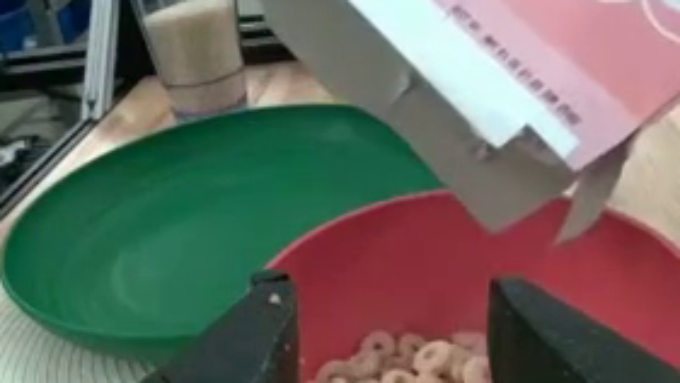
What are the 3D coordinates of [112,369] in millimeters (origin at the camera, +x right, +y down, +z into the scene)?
(-110, 85, 374)

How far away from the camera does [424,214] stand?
323 mm

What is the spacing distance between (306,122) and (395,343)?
9.66 inches

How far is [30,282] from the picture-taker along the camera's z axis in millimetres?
415

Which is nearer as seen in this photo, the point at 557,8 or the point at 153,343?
the point at 557,8

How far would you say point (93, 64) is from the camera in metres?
0.729

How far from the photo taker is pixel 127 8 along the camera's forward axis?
76.0 cm

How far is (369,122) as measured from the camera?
0.514 metres

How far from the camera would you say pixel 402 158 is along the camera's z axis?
489 millimetres

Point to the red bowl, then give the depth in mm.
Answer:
(603, 289), 296 mm

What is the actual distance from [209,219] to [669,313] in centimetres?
29.5

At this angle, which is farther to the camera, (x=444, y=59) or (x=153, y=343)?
(x=153, y=343)

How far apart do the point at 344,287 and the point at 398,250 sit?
2.7 cm

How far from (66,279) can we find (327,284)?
196 millimetres

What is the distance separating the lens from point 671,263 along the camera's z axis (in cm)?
27.2

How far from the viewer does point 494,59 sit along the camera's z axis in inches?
7.70

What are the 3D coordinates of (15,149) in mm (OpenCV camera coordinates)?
(-281, -37, 667)
